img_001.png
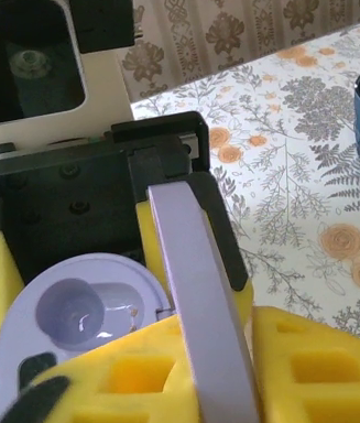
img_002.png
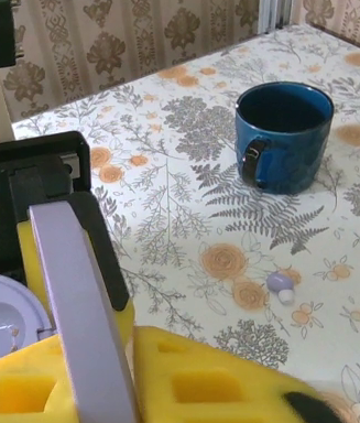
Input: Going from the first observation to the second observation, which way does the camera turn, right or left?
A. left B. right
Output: B. right
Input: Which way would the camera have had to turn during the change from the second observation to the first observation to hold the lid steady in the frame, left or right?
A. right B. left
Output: A. right
